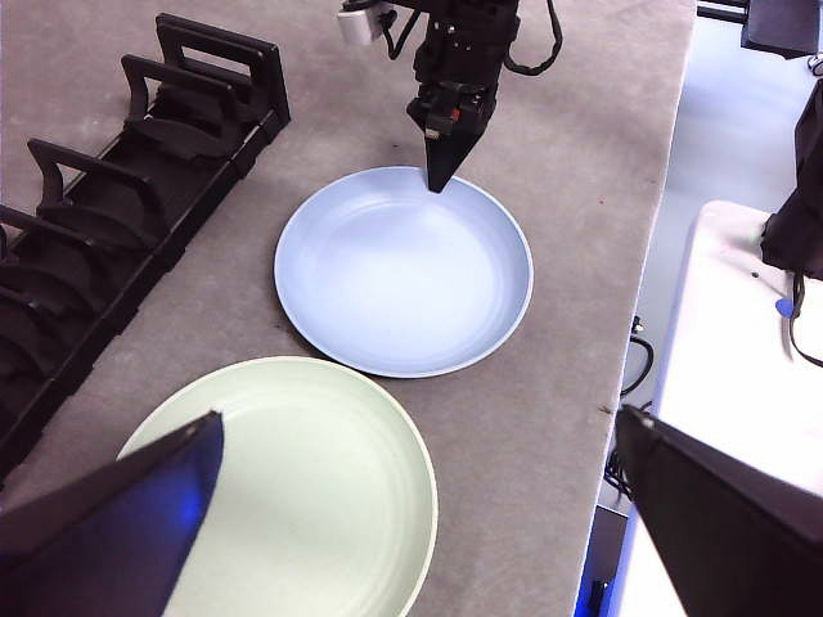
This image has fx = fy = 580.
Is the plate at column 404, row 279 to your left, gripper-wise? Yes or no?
Yes
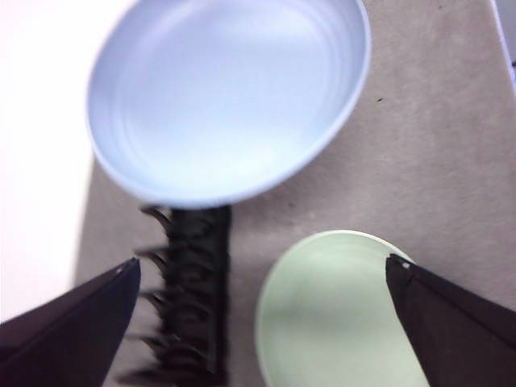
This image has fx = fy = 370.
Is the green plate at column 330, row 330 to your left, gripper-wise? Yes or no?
No
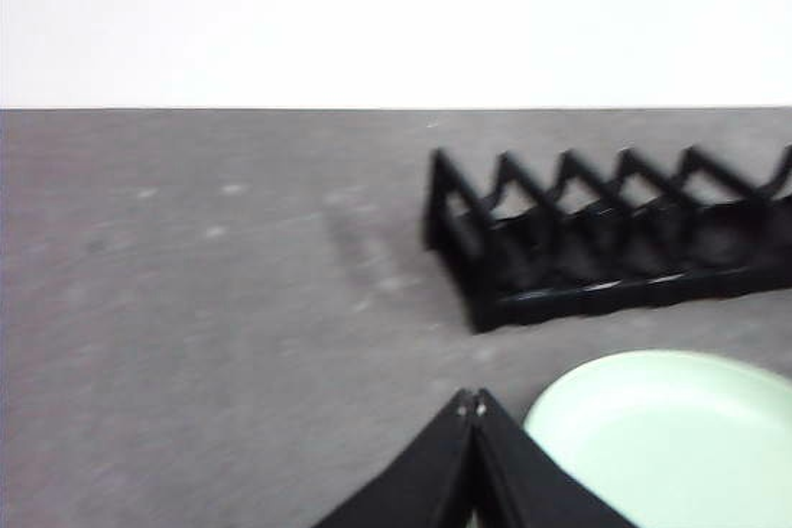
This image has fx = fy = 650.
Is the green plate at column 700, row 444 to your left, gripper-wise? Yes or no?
No
